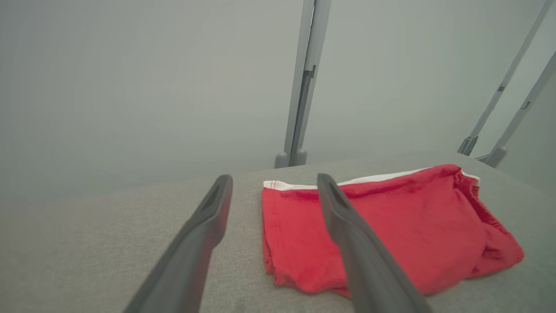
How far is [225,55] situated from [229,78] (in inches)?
1.97

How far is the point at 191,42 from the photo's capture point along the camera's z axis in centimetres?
44.6

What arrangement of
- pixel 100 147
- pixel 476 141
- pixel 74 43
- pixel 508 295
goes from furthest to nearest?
pixel 476 141 → pixel 100 147 → pixel 74 43 → pixel 508 295

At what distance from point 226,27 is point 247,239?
447 mm

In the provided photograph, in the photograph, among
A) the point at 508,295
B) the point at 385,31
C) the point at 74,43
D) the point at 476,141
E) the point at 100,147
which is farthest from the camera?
the point at 476,141

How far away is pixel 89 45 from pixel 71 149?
231 mm

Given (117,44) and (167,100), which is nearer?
(117,44)

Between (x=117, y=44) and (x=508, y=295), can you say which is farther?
(x=117, y=44)

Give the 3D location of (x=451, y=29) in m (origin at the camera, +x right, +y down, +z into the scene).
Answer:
(0.567, -0.447, 0.670)

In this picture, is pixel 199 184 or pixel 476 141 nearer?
pixel 199 184

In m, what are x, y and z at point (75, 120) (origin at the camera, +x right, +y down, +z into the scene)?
(-0.429, -0.096, 0.433)

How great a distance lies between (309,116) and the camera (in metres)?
0.672

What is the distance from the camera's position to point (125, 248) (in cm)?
21.6

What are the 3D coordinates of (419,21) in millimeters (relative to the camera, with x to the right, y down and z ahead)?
(422, -433, 616)

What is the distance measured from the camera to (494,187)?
1.300 feet

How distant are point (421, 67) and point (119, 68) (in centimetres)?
87.5

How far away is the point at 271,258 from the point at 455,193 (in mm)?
257

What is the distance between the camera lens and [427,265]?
0.192 m

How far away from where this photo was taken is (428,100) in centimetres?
81.5

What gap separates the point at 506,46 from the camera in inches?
31.39

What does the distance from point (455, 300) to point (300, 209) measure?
0.592 feet

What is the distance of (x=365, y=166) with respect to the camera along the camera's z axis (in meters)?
0.425

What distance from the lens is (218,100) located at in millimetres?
533
